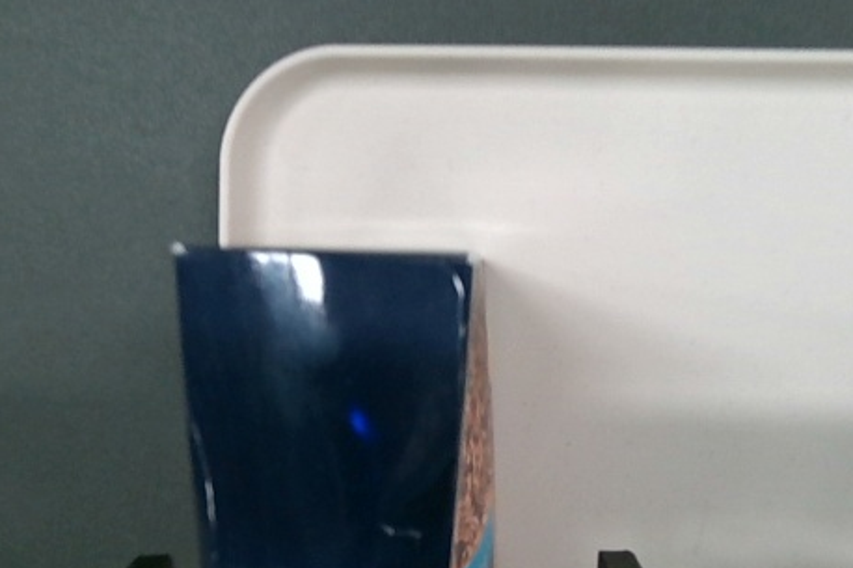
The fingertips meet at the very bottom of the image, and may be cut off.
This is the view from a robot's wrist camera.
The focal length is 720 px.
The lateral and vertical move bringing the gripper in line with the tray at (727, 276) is 3.5 inches to the right and 2.3 inches up.
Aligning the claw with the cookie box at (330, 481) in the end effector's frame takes 0.3 inches to the left and 1.0 inches up.
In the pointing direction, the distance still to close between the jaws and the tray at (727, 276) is 1.5 inches.
